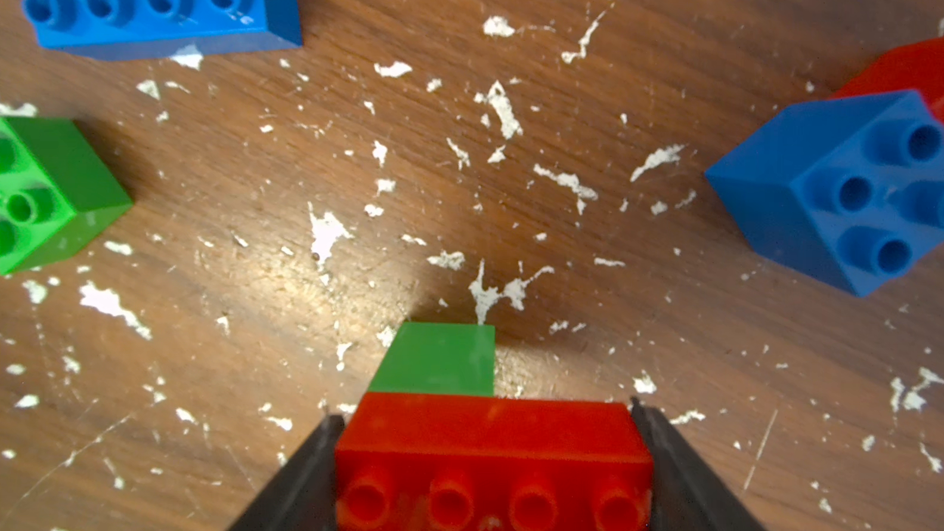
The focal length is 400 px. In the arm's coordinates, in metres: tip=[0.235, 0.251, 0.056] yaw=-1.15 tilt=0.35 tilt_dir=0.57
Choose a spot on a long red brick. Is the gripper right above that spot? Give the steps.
Long red brick: pixel (491, 474)
Where the gripper would land: (480, 439)
Error right in the image ~ 0.003 m
Error up in the image ~ 0.006 m, ignoring height (the point only appears below the landing spot because of the viewpoint)
Image right, in the arm's axes = (cos(yaw), sin(yaw)) = (cos(-1.15), sin(-1.15)) = (0.408, -0.913)
Image up, in the arm's axes = (-sin(yaw), cos(yaw)) = (0.913, 0.408)
Move = error right * image right + error up * image up = 0.003 * (0.408, -0.913) + 0.006 * (0.913, 0.408) = (0.007, 0.000) m
Goal = tip + move = (0.235, 0.251) + (0.007, 0.000) = (0.242, 0.251) m
Length of the move = sqrt(0.007**2 + 0.000**2) = 0.007 m
Lined up (within 0.02 m)? 0.007 < 0.02, so yes
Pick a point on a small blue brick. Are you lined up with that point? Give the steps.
Small blue brick: pixel (860, 190)
Where the gripper would land: (480, 439)
Error right in the image ~ 0.081 m
Error up in the image ~ 0.056 m
Image right, in the arm's axes = (cos(yaw), sin(yaw)) = (cos(-1.15), sin(-1.15)) = (0.408, -0.913)
Image up, in the arm's axes = (-sin(yaw), cos(yaw)) = (0.913, 0.408)
Move = error right * image right + error up * image up = 0.081 * (0.408, -0.913) + 0.056 * (0.913, 0.408) = (0.084, -0.051) m
Goal = tip + move = (0.235, 0.251) + (0.084, -0.051) = (0.319, 0.200) m
Length of the move = sqrt(0.084**2 + (-0.051)**2) = 0.098 m
Lined up (within 0.02 m)? 0.098 >= 0.02, so no
